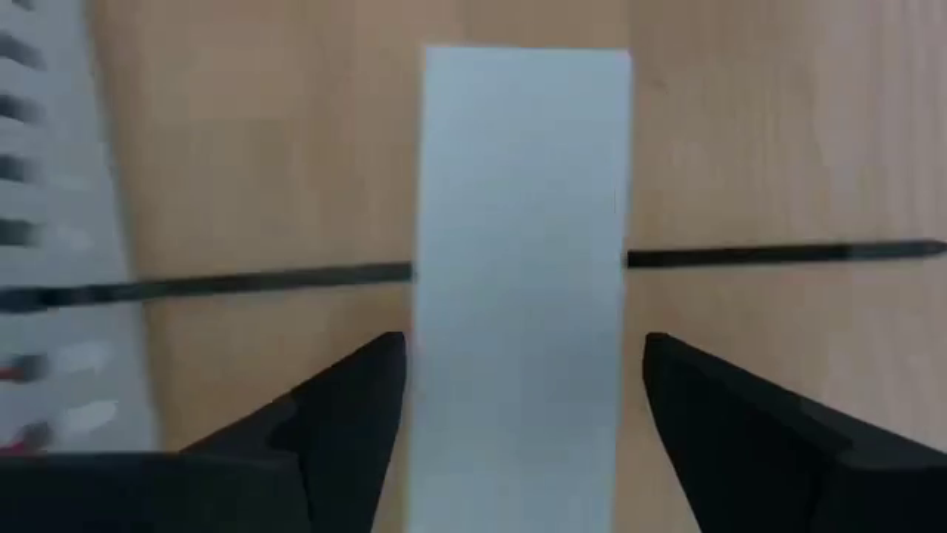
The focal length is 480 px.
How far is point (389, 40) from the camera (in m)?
0.136
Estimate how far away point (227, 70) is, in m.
0.136
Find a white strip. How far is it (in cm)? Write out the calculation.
Pixel: (527, 113)
Edge pixels: (416, 287), (623, 296)
Span in pixels = √((623 − 416)² + (296 − 287)²) = 207 px
Physical span ≈ 5.6 cm
Distance from the camera = focal length × physical span ÷ span in pixels = 480 × 5.6 ÷ 207 = 13.0 cm
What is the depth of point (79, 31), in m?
0.128
